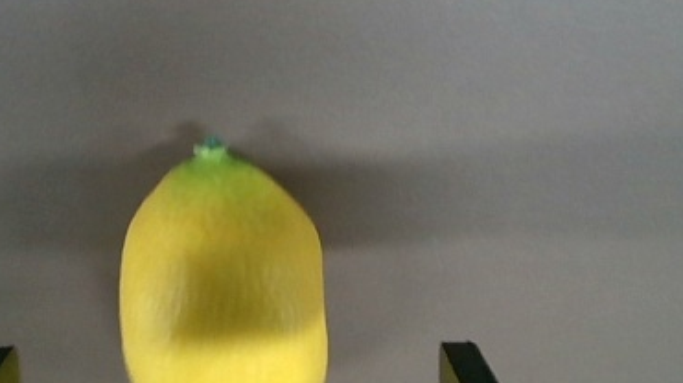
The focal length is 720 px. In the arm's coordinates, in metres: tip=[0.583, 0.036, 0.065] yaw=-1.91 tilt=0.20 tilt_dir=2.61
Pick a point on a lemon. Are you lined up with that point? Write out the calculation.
Lemon: pixel (223, 326)
Spot straight below the gripper: (235, 330)
Error right in the picture ≈ -0.003 m
Error up in the picture ≈ 0.001 m
Picture right, in the arm's axes = (cos(yaw), sin(yaw)) = (cos(-1.91), sin(-1.91)) = (-0.333, -0.943)
Picture up, in the arm's axes = (-sin(yaw), cos(yaw)) = (0.943, -0.333)
Move = error right * picture right + error up * picture up = -0.003 * (-0.333, -0.943) + 0.001 * (0.943, -0.333) = (0.002, 0.002) m
Target = tip + move = (0.583, 0.036) + (0.002, 0.002) = (0.585, 0.038) m
Distance to move = sqrt(0.002^2 + 0.002^2) = 0.003 m
Lined up (within 0.02 m)? 0.003 < 0.02, so yes
